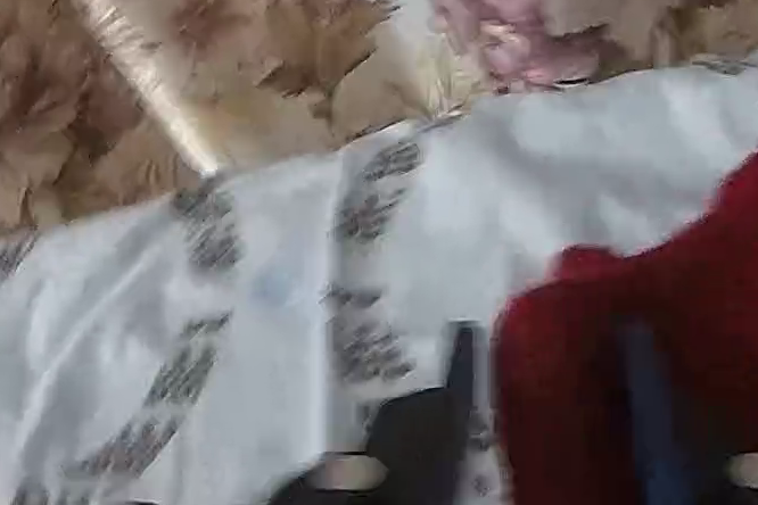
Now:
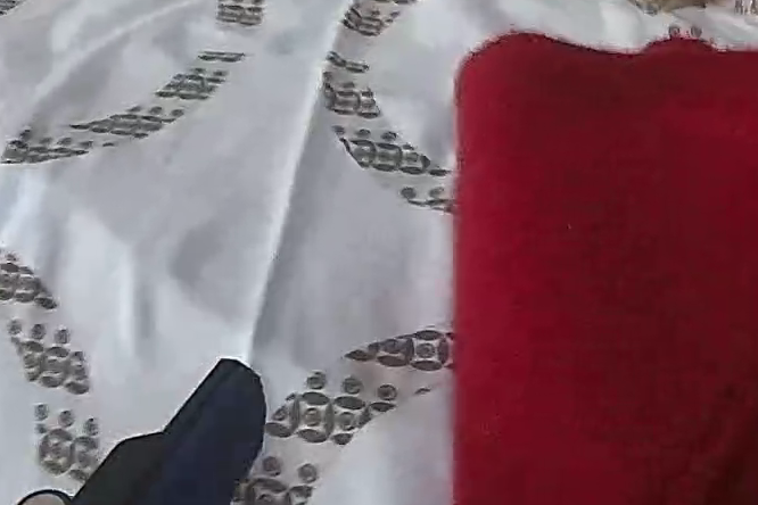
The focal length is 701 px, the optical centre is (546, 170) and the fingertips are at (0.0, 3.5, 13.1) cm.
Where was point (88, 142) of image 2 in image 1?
[86, 493]
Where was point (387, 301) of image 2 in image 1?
out of view
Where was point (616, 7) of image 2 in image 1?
[680, 81]
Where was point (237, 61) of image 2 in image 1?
[223, 328]
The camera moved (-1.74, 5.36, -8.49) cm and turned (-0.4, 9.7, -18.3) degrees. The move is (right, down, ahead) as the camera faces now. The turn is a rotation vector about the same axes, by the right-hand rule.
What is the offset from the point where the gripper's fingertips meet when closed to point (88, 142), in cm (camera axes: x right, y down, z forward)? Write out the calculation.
Match in image 1: (86, 493)
Lens distortion: too large to triangulate
Depth by eye: about 21.8 cm
Right of the camera: about -16.8 cm
Down from the camera: about -1.0 cm
From the fingertips = (right, down, depth) - fingertips = (-16.8, -1.0, 21.8) - (0.0, 3.5, 13.1) = (-16.8, -4.5, 8.7) cm
Between the fingers? no
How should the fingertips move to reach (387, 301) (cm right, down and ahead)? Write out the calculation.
Match in image 1: out of view, so can't triangulate
Depth by eye: about 19.7 cm
Right of the camera: about -4.6 cm
Down from the camera: about 3.8 cm
From the fingertips = (right, down, depth) - fingertips = (-4.6, 3.8, 19.7) - (0.0, 3.5, 13.1) = (-4.6, 0.3, 6.6) cm
Between the fingers? no
